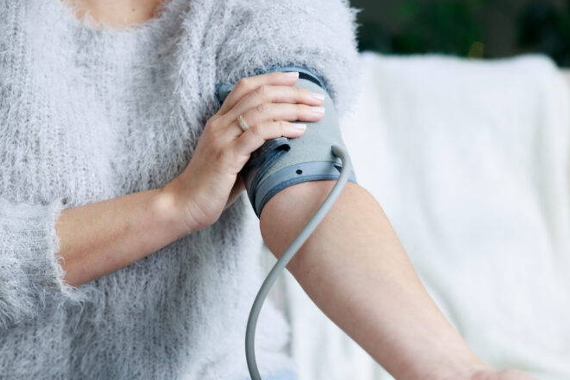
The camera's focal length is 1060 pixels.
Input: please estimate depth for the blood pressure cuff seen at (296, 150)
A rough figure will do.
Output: 934 mm
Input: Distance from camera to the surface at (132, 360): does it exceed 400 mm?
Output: yes
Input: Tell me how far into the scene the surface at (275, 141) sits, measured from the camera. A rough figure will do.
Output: 932 mm
